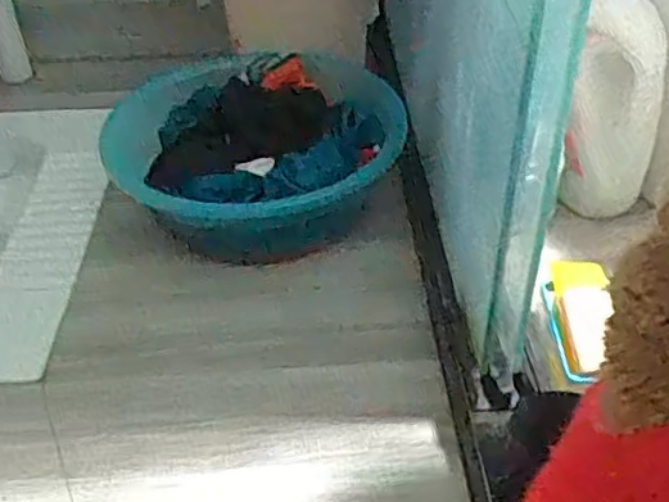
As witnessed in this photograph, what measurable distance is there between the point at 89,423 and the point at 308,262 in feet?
0.958

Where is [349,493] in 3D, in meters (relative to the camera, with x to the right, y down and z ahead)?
(0.013, 0.200, 0.632)

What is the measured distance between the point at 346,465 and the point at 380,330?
0.176 m

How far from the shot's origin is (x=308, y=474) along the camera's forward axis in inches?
25.48

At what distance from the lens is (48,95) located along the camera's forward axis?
1.241 meters

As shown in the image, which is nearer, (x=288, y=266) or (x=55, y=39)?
(x=288, y=266)

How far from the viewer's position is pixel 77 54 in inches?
52.67

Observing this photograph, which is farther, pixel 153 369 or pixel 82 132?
pixel 82 132

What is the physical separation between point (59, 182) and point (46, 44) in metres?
0.362

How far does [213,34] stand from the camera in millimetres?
1296

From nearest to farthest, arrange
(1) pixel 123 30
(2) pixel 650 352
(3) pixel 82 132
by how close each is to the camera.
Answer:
(2) pixel 650 352, (3) pixel 82 132, (1) pixel 123 30

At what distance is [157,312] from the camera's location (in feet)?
2.611

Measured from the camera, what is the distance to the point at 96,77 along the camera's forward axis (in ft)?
4.449

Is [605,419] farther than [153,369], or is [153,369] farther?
[153,369]

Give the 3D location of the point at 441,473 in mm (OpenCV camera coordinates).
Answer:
(89, 186, 641)

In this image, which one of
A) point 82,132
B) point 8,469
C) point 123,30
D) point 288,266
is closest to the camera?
point 8,469

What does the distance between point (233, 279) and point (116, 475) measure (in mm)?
256

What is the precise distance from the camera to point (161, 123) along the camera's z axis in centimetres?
94.2

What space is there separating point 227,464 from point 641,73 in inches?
22.35

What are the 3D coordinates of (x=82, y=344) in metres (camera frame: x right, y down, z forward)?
(-0.258, 0.096, 0.776)

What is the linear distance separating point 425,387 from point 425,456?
0.071m

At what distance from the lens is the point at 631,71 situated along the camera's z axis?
0.787m

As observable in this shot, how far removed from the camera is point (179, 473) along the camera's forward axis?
0.651 meters
